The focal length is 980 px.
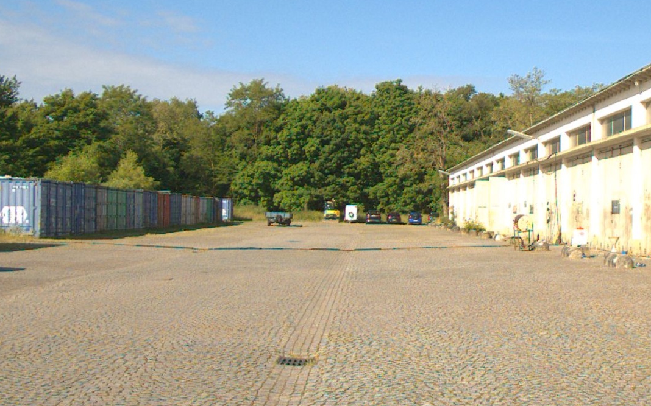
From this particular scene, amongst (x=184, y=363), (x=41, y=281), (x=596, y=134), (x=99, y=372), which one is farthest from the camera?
(x=596, y=134)

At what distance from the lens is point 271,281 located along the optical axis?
21.6m

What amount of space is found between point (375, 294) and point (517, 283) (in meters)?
3.30

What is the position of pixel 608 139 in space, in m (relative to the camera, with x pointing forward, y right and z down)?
(34.59, 10.16, -2.17)

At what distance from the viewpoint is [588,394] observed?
803 cm

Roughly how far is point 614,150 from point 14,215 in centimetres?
2661

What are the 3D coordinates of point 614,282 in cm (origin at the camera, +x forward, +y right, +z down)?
(1980, 595, 156)

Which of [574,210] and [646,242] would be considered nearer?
[646,242]

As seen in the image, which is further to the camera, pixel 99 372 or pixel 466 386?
pixel 99 372

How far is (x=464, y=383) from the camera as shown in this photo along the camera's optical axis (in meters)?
8.86

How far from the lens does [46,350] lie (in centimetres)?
1082

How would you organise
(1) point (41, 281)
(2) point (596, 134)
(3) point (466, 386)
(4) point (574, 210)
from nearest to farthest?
1. (3) point (466, 386)
2. (1) point (41, 281)
3. (2) point (596, 134)
4. (4) point (574, 210)

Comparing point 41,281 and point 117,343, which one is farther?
point 41,281

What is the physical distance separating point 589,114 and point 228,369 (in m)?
30.7

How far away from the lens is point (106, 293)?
18.4 meters

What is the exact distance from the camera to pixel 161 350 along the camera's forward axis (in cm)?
1095

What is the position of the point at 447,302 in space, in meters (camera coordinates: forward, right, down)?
(16.46, 2.06, 1.60)

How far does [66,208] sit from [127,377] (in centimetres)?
4175

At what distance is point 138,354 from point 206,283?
9.87 meters

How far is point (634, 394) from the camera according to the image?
7.92 meters

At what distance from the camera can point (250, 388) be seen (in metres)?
9.03

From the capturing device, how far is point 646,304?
49.9ft

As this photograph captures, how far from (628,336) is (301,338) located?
4050 mm
